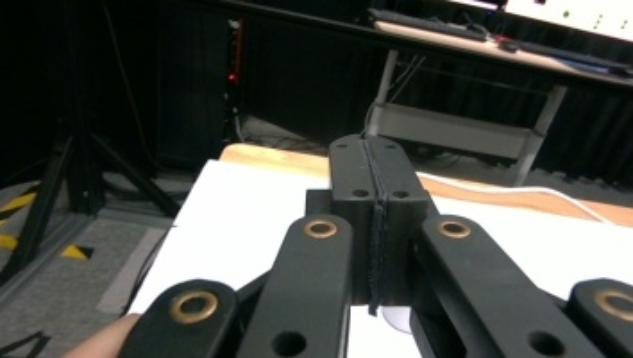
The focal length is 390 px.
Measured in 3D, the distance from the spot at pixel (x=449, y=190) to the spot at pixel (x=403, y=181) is 42.3 cm.
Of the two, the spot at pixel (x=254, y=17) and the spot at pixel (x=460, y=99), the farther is the spot at pixel (x=460, y=99).
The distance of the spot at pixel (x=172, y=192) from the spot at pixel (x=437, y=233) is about 157.5 cm.
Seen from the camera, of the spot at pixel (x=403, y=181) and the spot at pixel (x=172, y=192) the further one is the spot at pixel (x=172, y=192).
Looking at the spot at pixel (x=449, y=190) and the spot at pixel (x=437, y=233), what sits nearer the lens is the spot at pixel (x=437, y=233).
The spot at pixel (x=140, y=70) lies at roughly 132.9 cm from the camera.
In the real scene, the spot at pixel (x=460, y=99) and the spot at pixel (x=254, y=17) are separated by 150.6 cm, point to point.
